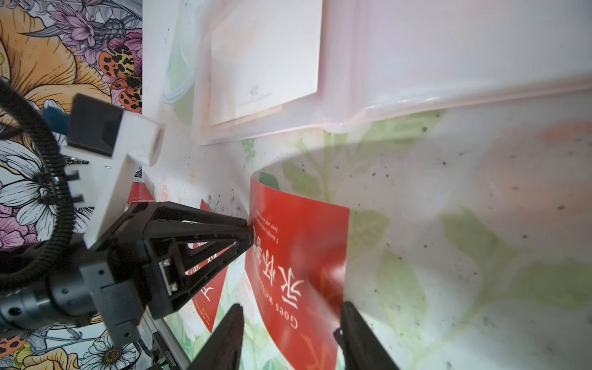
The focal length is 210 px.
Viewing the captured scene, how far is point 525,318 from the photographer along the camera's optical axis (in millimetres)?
86

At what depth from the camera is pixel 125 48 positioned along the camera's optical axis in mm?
539

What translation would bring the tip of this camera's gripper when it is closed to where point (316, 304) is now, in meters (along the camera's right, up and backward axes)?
(0.014, -0.009, -0.024)

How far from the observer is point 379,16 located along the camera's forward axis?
10.6 centimetres

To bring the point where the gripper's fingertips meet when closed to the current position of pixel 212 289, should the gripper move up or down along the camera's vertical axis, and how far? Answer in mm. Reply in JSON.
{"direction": "down", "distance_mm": 64}

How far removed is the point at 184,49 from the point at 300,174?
0.304m

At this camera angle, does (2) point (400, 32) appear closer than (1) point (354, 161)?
Yes

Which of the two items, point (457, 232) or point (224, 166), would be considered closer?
point (457, 232)

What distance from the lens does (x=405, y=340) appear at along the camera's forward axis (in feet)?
0.385

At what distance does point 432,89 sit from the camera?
0.094 m

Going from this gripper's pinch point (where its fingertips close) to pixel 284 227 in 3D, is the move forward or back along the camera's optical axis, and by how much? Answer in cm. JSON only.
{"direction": "forward", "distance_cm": 4.2}

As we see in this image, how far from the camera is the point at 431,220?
108 mm

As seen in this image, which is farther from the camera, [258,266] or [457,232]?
[258,266]

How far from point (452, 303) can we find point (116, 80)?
749mm

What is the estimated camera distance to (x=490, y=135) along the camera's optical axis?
0.300 feet

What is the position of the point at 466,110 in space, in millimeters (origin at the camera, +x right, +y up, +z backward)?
(82, 36, -97)

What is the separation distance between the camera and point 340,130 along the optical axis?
0.142 metres

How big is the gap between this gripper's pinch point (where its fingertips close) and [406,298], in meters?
0.068

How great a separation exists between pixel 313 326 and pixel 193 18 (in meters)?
0.389

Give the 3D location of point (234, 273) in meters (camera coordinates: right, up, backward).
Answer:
(-0.063, -0.084, -0.234)

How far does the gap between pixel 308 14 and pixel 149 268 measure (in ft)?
0.615

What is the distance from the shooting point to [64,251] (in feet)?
0.464

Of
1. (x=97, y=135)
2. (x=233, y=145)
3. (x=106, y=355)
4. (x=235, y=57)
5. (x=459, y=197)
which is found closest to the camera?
(x=459, y=197)

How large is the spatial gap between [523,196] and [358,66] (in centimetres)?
9.3

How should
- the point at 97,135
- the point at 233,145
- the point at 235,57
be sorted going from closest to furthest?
the point at 97,135, the point at 235,57, the point at 233,145

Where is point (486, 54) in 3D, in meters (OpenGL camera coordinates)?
(0.078, 0.052, -0.083)

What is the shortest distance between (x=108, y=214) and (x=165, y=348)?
1.249 ft
